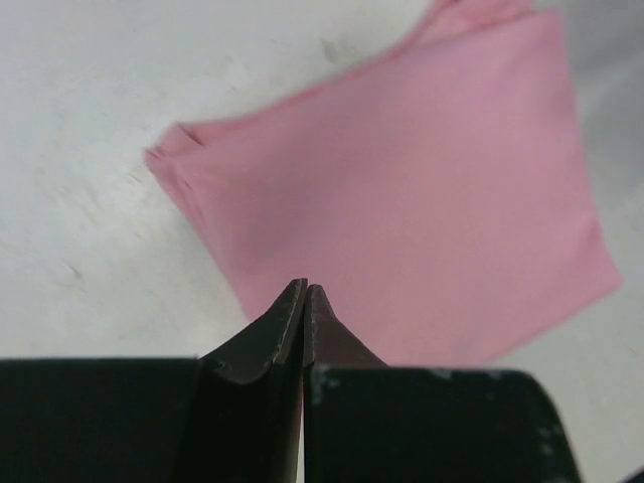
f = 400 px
Let me check the distance from the spot at x=468, y=183 to the spot at x=597, y=70. Answer in centimetres. Answer in a sentence.
Measured in 3D, the distance from the spot at x=468, y=183 to the spot at x=597, y=70 is 10.9 cm.
Relative to the spot at x=408, y=20, how far back does the spot at x=627, y=442 sit in centimetres? Answer in a sentence.
Behind the spot at x=408, y=20, at a greater camera distance, sits the spot at x=627, y=442, by 12.3 cm.
What's the additional depth of the spot at x=468, y=183 compared with the spot at x=155, y=47 in centimetres? Answer in a sentence.
The camera's distance to the spot at x=468, y=183 is greater than its distance to the spot at x=155, y=47 by 5.2 cm.
Estimate the camera's range to the spot at x=64, y=134. Answer in centimetres. Answer in a sentence.
Seen from the camera, the spot at x=64, y=134 lies at a depth of 20.4 cm.
